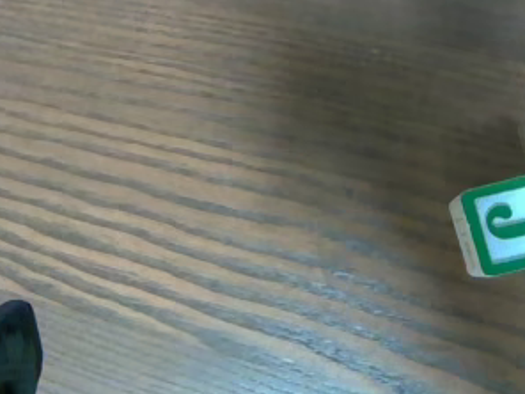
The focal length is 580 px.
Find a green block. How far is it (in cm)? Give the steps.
Position in the image: (504, 212)
Opposite edges: (497, 184), (519, 270)
Size in the image = √((519 - 497)² + (270 - 184)²) = 89 px
Physical size ≈ 2.9 cm
Depth = focal length · physical size / size in the image = 580 · 2.9 / 89 = 18.9 cm
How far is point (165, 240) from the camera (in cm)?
24.0
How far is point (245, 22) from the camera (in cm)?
25.8
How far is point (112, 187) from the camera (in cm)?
24.9
